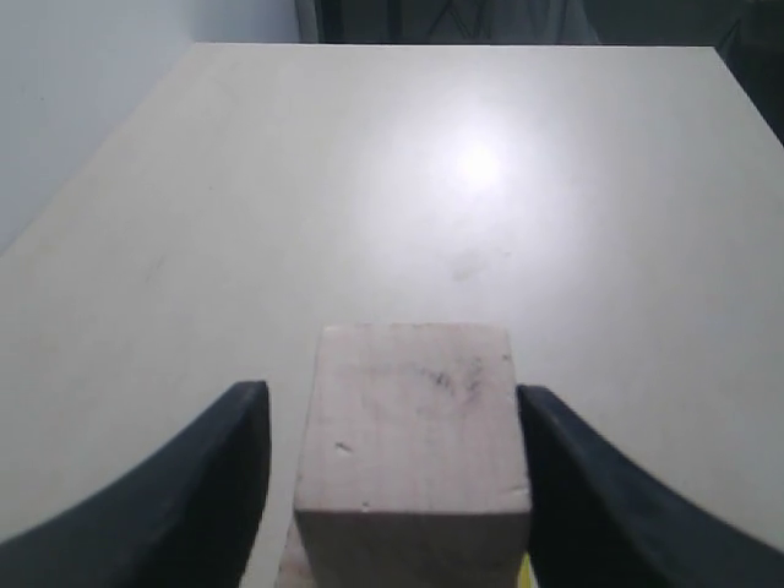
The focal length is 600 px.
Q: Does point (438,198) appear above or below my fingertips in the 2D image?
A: Above.
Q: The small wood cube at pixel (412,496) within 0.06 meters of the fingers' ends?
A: Yep.
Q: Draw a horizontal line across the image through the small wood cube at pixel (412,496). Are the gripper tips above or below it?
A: Above.
